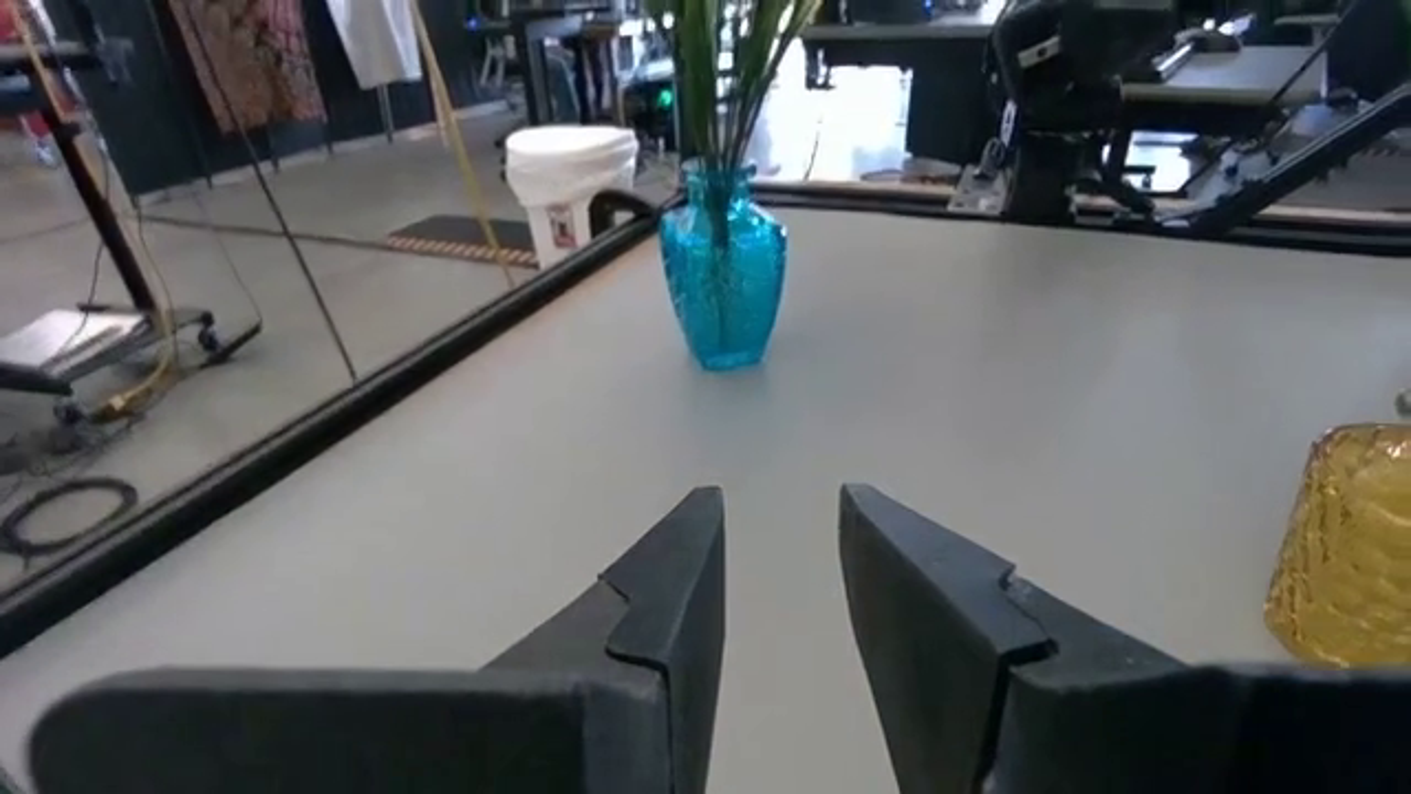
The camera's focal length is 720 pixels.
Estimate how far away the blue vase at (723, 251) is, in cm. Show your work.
Actual size ≈ 12.5 cm
Edges: (723, 170), (723, 369)
Apparent size = 369 − 170 = 199 px
Depth = focal length × actual size ÷ apparent size = 720 × 12.5 ÷ 199 = 45.2 cm
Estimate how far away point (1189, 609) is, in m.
0.282
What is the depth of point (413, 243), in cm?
345.0
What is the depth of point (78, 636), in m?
0.300
